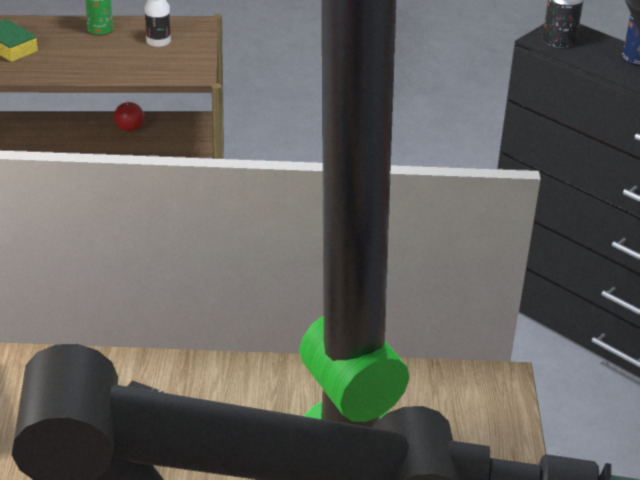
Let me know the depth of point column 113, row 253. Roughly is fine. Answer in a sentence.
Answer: I'd say 6 feet.
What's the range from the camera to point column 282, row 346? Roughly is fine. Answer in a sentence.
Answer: It's 6 feet away.
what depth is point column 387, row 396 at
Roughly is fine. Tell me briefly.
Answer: Somewhere near 5 feet.
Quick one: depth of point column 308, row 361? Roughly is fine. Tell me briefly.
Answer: Estimated at 5 feet.
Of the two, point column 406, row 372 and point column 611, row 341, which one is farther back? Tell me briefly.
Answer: Point column 611, row 341, by depth.
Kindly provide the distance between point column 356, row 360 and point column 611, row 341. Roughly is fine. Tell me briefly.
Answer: ~5 feet
